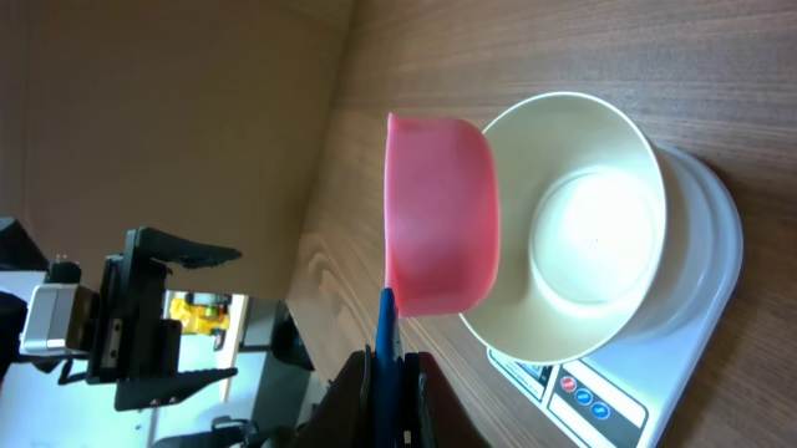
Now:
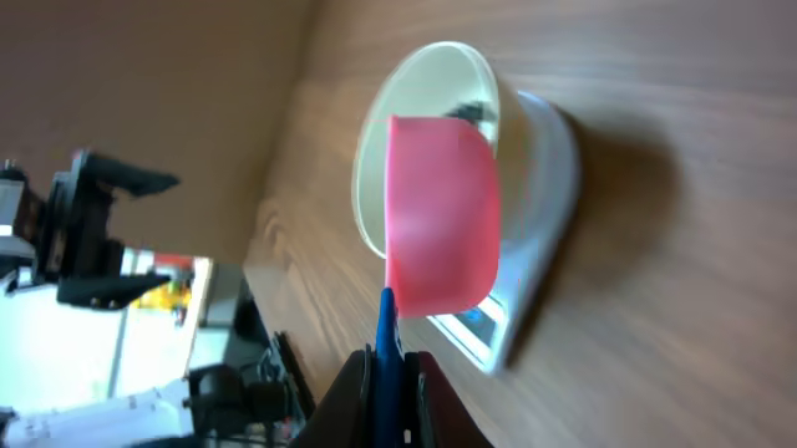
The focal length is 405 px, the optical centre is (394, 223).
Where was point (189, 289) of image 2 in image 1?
[227, 311]
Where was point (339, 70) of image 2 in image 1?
[385, 98]
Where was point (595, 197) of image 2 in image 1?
[776, 277]
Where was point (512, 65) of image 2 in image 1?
[621, 100]
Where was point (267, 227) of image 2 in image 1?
[310, 261]
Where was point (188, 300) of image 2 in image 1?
[227, 324]
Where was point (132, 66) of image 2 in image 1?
[170, 105]
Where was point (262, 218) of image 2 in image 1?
[304, 251]
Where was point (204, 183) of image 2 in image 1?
[245, 218]
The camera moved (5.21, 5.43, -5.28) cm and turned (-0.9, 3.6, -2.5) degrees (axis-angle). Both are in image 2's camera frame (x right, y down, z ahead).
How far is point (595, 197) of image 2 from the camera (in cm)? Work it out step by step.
In image 1: (776, 277)
Lens distortion: small
Without the rotation = (776, 277) rotated by (0.9, -3.6, 2.5) degrees = (727, 283)
Parallax in x = 727 - 595 = 132 px
Pixels from centre = 727 - 394 = 333 px
Depth = (focal length × move right - pixels from centre × move ahead) / parallax = (405 × 5.21 - 333 × (-5.28)) / 132 = (2110.05 - (-1758.24)) / 132 = 3868.29 / 132 = 29.3 cm
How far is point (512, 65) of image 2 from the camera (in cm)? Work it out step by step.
In image 1: (621, 100)
Lens distortion: small
Without the rotation = (621, 100) rotated by (0.9, -3.6, 2.5) degrees = (595, 106)
Parallax in x = 595 - 512 = 83 px
Pixels from centre = 595 - 394 = 201 px
Depth = (focal length × move right - pixels from centre × move ahead) / parallax = (405 × 5.21 - 201 × (-5.28)) / 83 = (2110.05 - (-1061.28)) / 83 = 3171.33 / 83 = 38.2 cm
